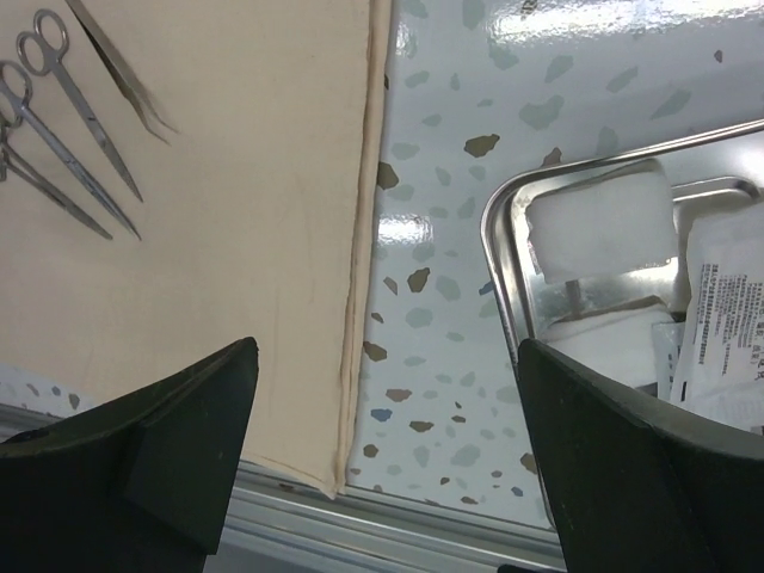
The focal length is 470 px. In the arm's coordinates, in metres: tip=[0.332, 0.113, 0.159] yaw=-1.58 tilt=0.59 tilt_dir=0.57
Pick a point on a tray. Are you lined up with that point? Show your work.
Tray: at (714, 167)
Where the gripper would land: (476, 233)
Gap right in the image ≈ 0.114 m
Gap up in the image ≈ 0.044 m
Image right, in the arm's axes = (cos(yaw), sin(yaw)) = (cos(-1.58), sin(-1.58)) = (-0.009, -1.000)
Image up, in the arm's axes = (-sin(yaw), cos(yaw)) = (1.000, -0.009)
Move = gap right × image right + gap up × image up = 0.114 × (-0.009, -1.000) + 0.044 × (1.000, -0.009) = (0.043, -0.114) m
Target = tip + move = (0.332, 0.113) + (0.043, -0.114) = (0.375, -0.001) m
Distance to move = √(0.043² + (-0.114)²) = 0.122 m
Lined up (within 0.02 m)? 0.122 ≥ 0.02, so no
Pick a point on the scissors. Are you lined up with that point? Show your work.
Scissors: at (51, 54)
Where the gripper would land: (476, 233)
Gap right in the image ≈ -0.303 m
Gap up in the image ≈ 0.105 m
Image right, in the arm's axes = (cos(yaw), sin(yaw)) = (cos(-1.58), sin(-1.58)) = (-0.009, -1.000)
Image up, in the arm's axes = (-sin(yaw), cos(yaw)) = (1.000, -0.009)
Move = gap right × image right + gap up × image up = -0.303 × (-0.009, -1.000) + 0.105 × (1.000, -0.009) = (0.108, 0.302) m
Target = tip + move = (0.332, 0.113) + (0.108, 0.302) = (0.440, 0.415) m
Distance to move = √(0.108² + 0.302²) = 0.321 m
Lined up (within 0.02 m)? 0.321 ≥ 0.02, so no
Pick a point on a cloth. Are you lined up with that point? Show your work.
Cloth: at (253, 220)
Where the gripper would land: (476, 233)
Gap right in the image ≈ -0.153 m
Gap up in the image ≈ -0.003 m
Image right, in the arm's axes = (cos(yaw), sin(yaw)) = (cos(-1.58), sin(-1.58)) = (-0.009, -1.000)
Image up, in the arm's axes = (-sin(yaw), cos(yaw)) = (1.000, -0.009)
Move = gap right × image right + gap up × image up = -0.153 × (-0.009, -1.000) + (-0.003) × (1.000, -0.009) = (-0.002, 0.153) m
Target = tip + move = (0.332, 0.113) + (-0.002, 0.153) = (0.330, 0.266) m
Distance to move = √((-0.002)² + 0.153²) = 0.153 m
Lined up (within 0.02 m)? 0.153 ≥ 0.02, so no
